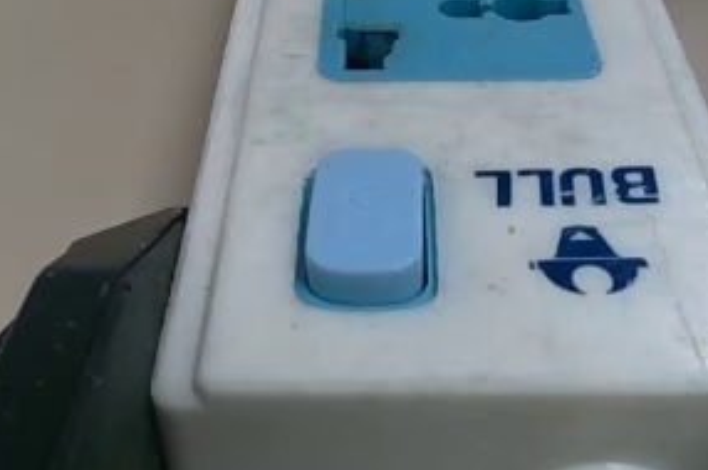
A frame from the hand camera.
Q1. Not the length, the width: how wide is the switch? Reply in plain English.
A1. The switch is roughly 0.4 inches across.

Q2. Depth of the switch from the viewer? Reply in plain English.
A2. The switch has a depth from the camera of 3.4 inches.

